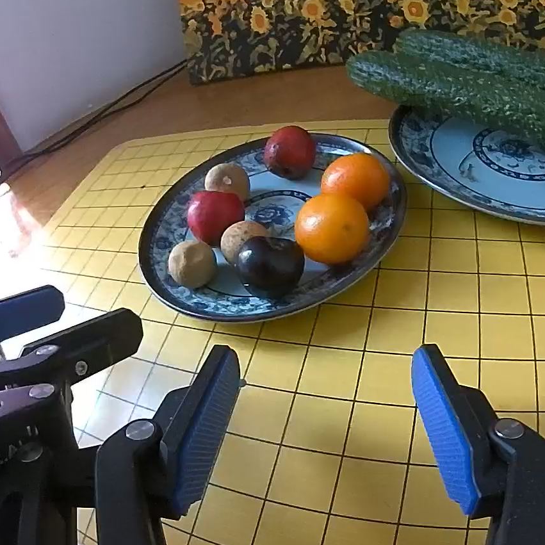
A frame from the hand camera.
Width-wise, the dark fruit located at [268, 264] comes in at 0.03 meters.
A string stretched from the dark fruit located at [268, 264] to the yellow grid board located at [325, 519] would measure 0.10 meters.
